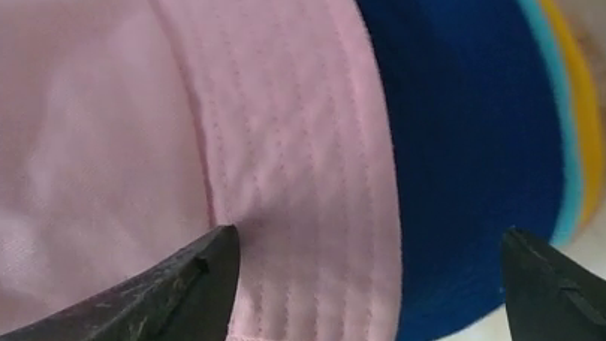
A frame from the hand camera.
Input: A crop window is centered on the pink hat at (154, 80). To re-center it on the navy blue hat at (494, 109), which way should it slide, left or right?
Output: right
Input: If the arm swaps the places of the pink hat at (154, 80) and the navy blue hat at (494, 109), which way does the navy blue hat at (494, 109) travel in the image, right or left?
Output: left
